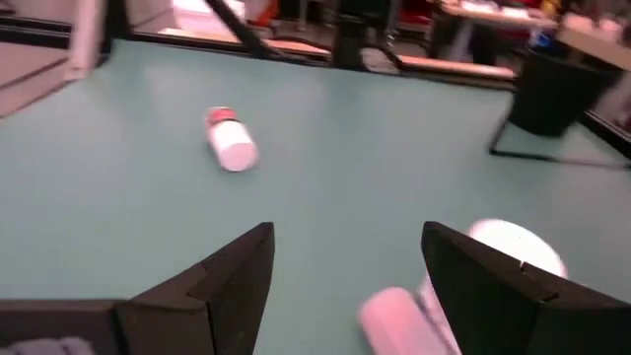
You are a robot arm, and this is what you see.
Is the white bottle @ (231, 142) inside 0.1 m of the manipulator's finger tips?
No

